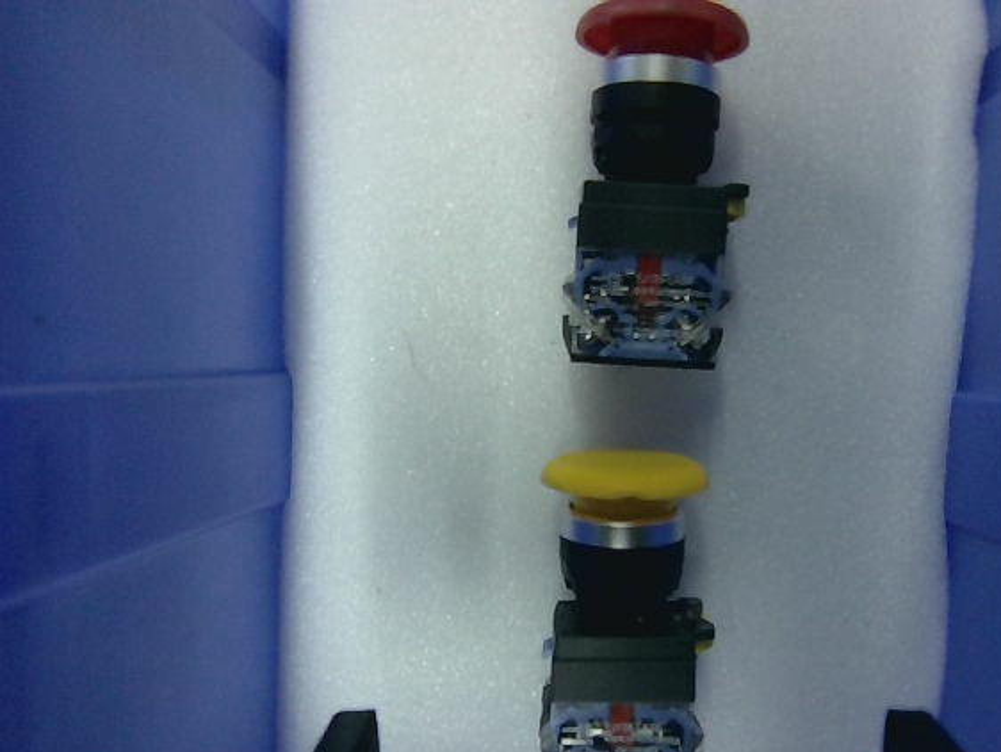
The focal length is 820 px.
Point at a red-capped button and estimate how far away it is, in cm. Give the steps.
Pixel: (679, 27)
Edge pixels: (577, 30), (747, 30)
Apparent size = 747 − 577 = 170 px
Physical size ≈ 3.7 cm
Distance = focal length × physical size ÷ apparent size = 820 × 3.7 ÷ 170 = 17.8 cm
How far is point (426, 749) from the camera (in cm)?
22.0
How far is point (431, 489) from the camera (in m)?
0.21
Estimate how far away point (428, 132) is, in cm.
20.9
